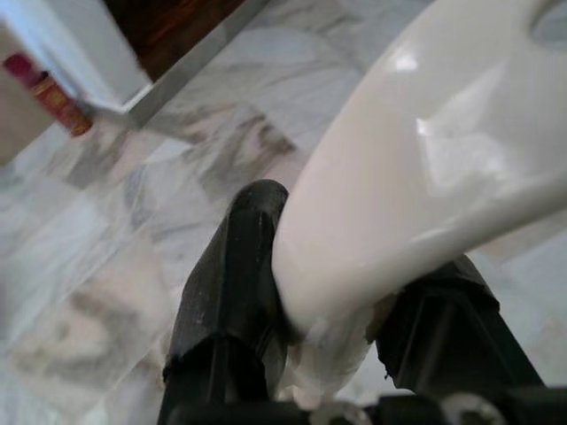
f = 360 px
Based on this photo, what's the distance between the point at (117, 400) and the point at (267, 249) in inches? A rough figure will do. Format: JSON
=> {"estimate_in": 38}
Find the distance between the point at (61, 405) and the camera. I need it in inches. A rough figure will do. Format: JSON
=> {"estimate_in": 33}
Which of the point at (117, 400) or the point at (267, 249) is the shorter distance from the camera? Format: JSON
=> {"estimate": "point at (267, 249)"}
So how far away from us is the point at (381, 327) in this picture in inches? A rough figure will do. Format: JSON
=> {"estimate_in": 3}
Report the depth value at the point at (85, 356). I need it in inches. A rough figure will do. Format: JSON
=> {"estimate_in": 35}
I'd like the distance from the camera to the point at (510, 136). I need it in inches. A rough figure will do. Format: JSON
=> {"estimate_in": 2}
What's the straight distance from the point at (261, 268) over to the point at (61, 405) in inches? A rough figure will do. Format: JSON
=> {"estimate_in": 41}
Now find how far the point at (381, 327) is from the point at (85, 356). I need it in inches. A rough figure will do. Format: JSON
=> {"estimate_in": 41}
